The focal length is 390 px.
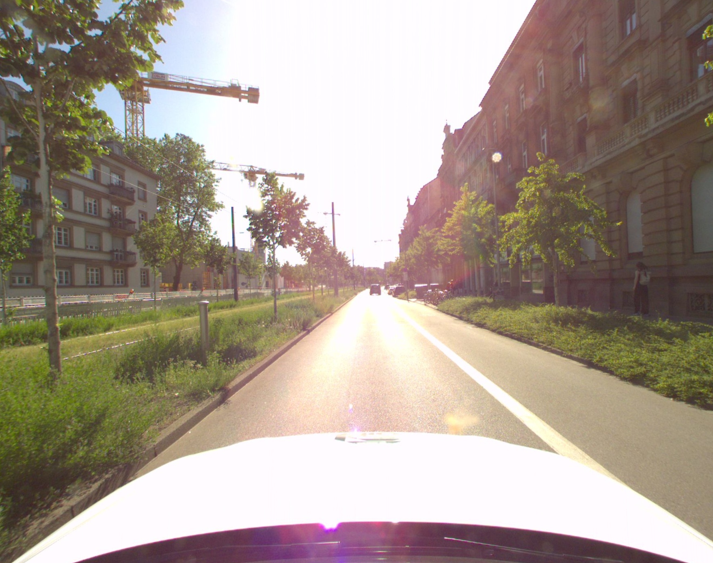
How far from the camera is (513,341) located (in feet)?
35.8

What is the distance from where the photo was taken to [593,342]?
315 inches

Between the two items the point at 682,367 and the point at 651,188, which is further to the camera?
the point at 651,188

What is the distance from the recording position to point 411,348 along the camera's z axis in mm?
9703

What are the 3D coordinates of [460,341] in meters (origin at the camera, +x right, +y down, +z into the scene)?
(2.92, 1.65, 11.00)

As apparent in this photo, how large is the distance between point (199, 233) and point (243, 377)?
165ft

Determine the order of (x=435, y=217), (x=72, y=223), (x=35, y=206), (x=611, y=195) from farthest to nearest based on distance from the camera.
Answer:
(x=435, y=217)
(x=72, y=223)
(x=35, y=206)
(x=611, y=195)

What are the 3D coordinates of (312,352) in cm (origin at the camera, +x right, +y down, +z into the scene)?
(-107, 167, 940)

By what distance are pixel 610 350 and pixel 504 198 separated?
22.4 m

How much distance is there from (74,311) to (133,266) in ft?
78.8

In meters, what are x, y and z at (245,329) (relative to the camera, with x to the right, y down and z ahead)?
(-3.11, 1.34, 11.08)

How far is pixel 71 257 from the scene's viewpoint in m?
33.3

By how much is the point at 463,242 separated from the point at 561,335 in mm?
15738

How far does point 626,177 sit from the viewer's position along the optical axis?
51.2 ft

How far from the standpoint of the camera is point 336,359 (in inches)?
334

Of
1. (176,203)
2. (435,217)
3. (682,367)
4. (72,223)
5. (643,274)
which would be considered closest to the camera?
(682,367)

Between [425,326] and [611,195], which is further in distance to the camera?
[611,195]

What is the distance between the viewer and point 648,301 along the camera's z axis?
45.4 ft

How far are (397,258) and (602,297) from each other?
56736 mm

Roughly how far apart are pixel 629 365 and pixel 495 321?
22.9 feet

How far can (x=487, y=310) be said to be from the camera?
1488cm

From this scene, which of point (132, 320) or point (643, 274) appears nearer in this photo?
point (643, 274)

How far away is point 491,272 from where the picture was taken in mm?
36598
